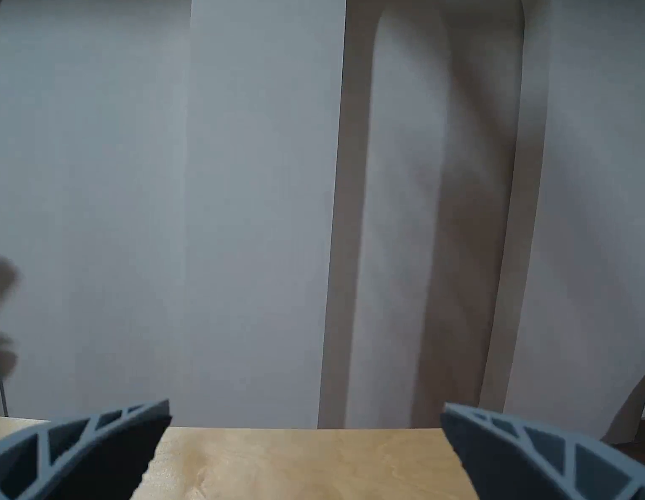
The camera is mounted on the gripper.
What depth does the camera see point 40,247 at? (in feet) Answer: 4.7
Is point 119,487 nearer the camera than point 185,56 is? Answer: yes
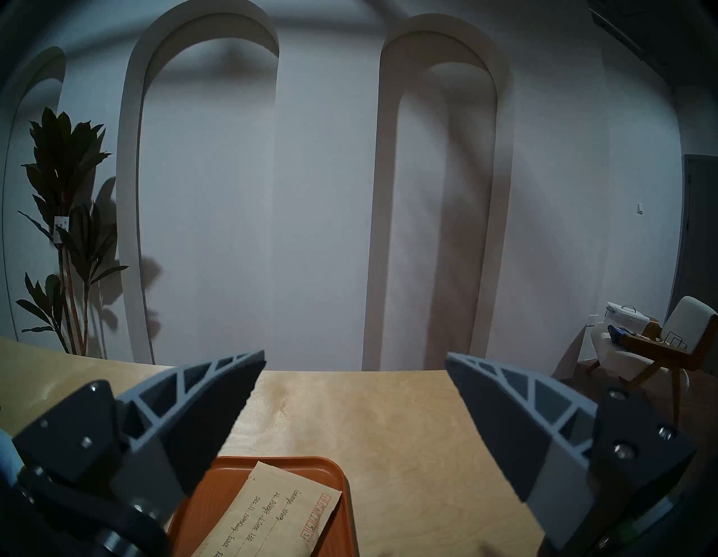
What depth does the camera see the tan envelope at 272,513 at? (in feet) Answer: 0.7
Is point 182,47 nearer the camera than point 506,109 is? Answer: yes
